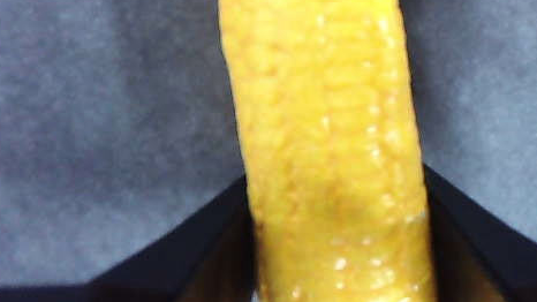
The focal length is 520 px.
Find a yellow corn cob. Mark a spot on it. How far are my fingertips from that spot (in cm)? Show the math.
Where the fingertips would meet: pixel (341, 182), depth ≈ 13.3 cm
Yellow corn cob: pixel (311, 19), depth ≈ 9.9 cm
Ahead = object depth − fingertip depth = 9.9 − 13.3 = -3.4 cm
Right of the fingertips ≈ -0.6 cm
Down from the fingertips ≈ -3.8 cm
Total distance = √(ahead² + right² + down²) = √((-3.4)² + (-0.6)² + (-3.8)²) = 5.1 cm
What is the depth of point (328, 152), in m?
0.099
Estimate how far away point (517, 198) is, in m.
0.119
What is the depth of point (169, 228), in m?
0.119
